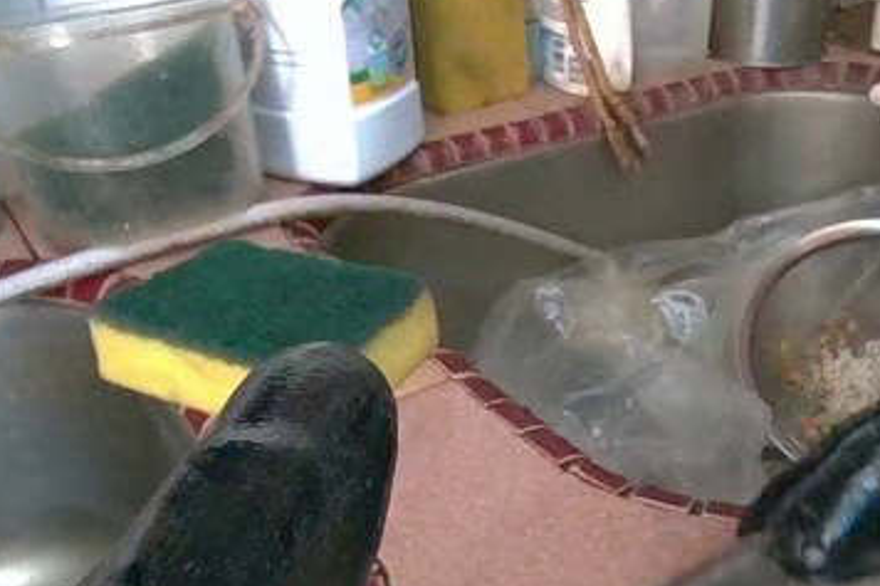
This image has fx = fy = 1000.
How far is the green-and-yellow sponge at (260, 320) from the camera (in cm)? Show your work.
Real span ≈ 11.0 cm
Opposite edges: (93, 347), (425, 294)
Span in pixels = √((425 − 93)² + (347 − 294)²) = 336 px
Distance = focal length × real span / span in pixels = 1000 × 11.0 / 336 = 32.7 cm
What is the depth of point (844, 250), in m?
0.57
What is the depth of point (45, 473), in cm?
42.9
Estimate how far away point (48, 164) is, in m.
0.38
